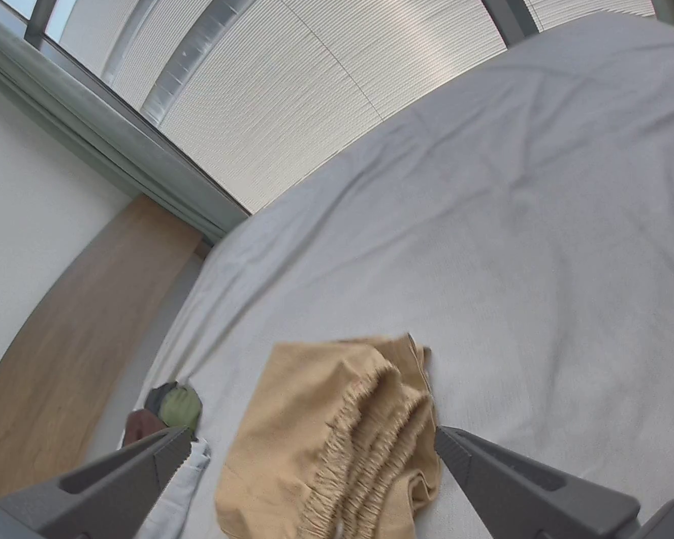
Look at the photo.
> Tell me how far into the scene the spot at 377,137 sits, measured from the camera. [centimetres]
Roughly 74.1 cm.
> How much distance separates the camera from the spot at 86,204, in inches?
Roughly 34.8 in.
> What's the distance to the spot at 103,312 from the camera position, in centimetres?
Roughly 74.2 cm.
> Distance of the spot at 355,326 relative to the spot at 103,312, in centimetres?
Roughly 98.1 cm.
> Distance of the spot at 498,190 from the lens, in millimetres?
Roughly 304 mm.
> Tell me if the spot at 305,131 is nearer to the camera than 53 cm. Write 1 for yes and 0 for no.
0
